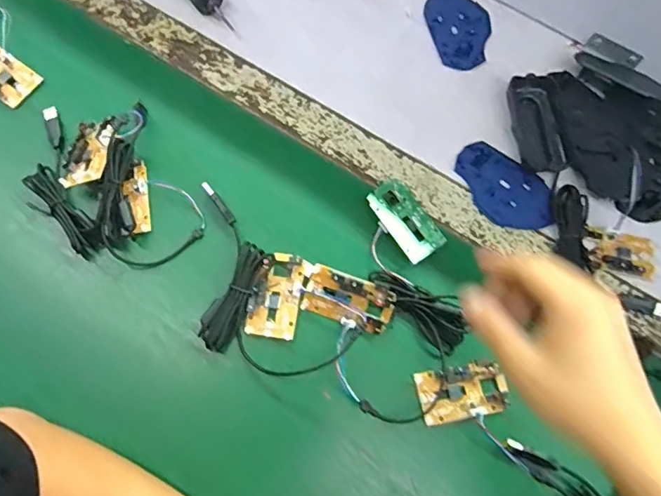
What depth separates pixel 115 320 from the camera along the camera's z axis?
443mm

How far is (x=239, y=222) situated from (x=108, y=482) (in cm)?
25.9

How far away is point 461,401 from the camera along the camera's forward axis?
0.430 meters

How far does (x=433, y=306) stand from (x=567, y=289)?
148mm

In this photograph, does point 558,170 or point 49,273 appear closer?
point 49,273

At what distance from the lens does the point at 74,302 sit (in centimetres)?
44.4

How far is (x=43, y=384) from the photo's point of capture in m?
0.429

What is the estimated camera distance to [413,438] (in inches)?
16.33

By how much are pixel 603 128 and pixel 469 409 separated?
0.338m

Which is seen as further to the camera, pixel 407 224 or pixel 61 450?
pixel 407 224

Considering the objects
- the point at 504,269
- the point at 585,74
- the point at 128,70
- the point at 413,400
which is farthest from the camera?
the point at 585,74

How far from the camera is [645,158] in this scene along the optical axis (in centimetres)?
53.5

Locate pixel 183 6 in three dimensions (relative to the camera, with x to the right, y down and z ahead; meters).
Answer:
(-0.176, -0.289, 0.575)

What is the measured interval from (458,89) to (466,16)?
3.83 inches

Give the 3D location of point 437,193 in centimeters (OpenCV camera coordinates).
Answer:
(10.7, -5.5, 49.7)

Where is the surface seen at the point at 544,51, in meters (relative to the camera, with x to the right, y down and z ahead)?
(0.243, -0.224, 0.565)

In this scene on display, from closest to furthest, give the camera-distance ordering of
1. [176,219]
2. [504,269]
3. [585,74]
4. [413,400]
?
[504,269] < [413,400] < [176,219] < [585,74]

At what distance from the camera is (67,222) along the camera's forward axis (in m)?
0.438

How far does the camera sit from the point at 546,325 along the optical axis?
1.001ft

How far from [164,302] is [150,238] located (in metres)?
0.063

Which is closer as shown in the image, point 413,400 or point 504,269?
point 504,269

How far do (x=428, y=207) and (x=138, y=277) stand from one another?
0.952 ft

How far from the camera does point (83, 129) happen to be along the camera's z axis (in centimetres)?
47.6
